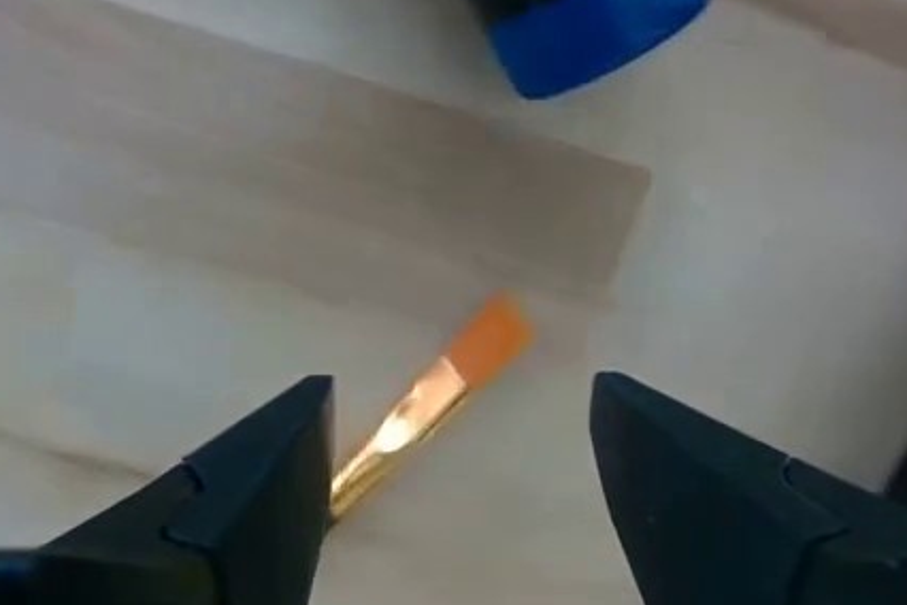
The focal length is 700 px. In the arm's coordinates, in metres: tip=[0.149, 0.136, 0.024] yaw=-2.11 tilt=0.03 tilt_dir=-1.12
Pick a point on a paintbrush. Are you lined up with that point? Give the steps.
Paintbrush: pixel (422, 407)
Going straight down, the gripper lands at: (461, 320)
Offset right in the picture ≈ -0.008 m
Offset up in the picture ≈ -0.020 m
Picture right, in the arm's axes = (cos(yaw), sin(yaw)) = (cos(-2.11), sin(-2.11)) = (-0.513, -0.858)
Picture up, in the arm's axes = (-sin(yaw), cos(yaw)) = (0.858, -0.513)
Move = offset right × picture right + offset up × picture up = -0.008 × (-0.513, -0.858) + (-0.020) × (0.858, -0.513) = (-0.013, 0.017) m
Target = tip + move = (0.149, 0.136) + (-0.013, 0.017) = (0.136, 0.153) m
Distance to move = √((-0.013)² + 0.017²) = 0.021 m
Lined up (within 0.02 m)? 0.021 ≥ 0.02, so no
